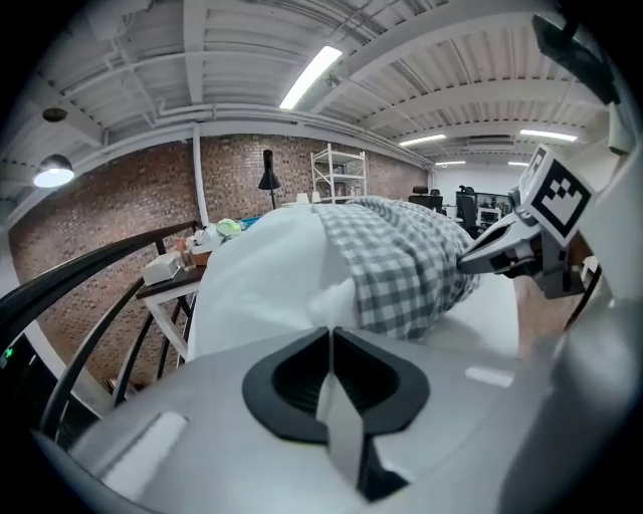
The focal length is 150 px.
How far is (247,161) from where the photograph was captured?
7.489ft

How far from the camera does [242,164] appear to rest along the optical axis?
2.25 metres

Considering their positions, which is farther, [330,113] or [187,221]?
[330,113]

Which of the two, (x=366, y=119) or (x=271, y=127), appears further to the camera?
(x=366, y=119)

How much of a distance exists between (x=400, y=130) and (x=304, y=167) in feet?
10.22

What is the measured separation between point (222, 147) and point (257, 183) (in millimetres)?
905

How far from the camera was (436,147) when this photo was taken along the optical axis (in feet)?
12.68

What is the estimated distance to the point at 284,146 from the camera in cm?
256.6

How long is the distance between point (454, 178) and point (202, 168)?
7415mm

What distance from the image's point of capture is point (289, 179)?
9.167 ft

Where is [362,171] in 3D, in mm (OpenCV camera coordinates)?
(933, -2148, 3590)

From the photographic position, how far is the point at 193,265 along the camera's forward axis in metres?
0.63

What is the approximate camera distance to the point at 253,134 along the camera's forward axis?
86.15 inches

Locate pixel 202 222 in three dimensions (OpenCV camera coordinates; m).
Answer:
(-1.985, -0.512, 2.027)

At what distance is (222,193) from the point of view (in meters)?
2.19

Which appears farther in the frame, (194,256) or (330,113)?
(330,113)

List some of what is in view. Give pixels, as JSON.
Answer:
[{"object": "white pillow", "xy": [261, 270]}]

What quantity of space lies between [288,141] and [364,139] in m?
2.10
